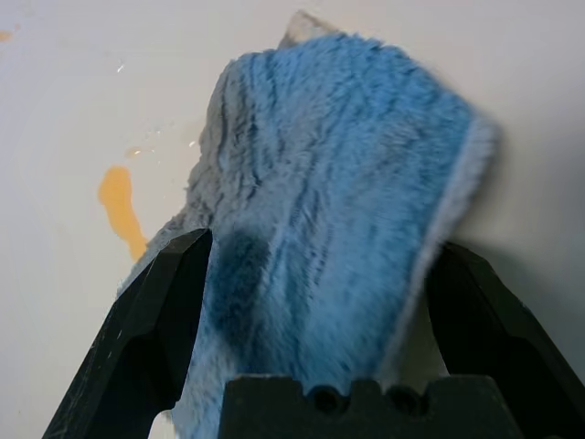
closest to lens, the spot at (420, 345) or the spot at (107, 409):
the spot at (107, 409)
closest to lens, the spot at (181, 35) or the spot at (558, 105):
the spot at (558, 105)
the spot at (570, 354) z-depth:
101 mm
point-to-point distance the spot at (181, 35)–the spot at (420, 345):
175 mm
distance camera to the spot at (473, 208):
117 mm
